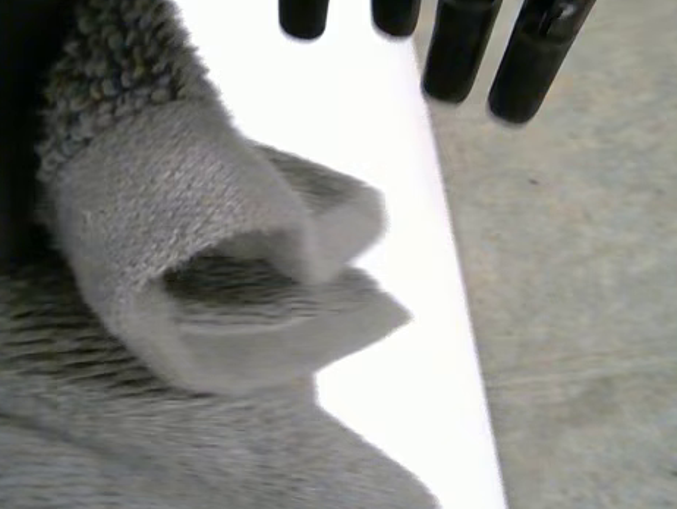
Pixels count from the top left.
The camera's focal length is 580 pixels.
Guess how far the point at x=334, y=376 is from the lens. Answer in cm. Reply in plain English. Looking through the camera, the point at x=334, y=376 is about 32.6cm away.
Range to the point at x=579, y=440, in cm? Reply in plain English. From the viewpoint of this photo, the point at x=579, y=440 is 58.4cm away.
Estimate the distance from the camera to the point at x=576, y=443. Answer in cm. Reply in plain English. Measured from the camera, the point at x=576, y=443 is 58.5cm away.
Not the pixel distance, the real one: how far is the point at x=469, y=151 from the point at x=334, y=376, in cm? Reply in plain English. A straight line from the point at x=469, y=151 to the point at x=334, y=376 would be 46.0cm long.
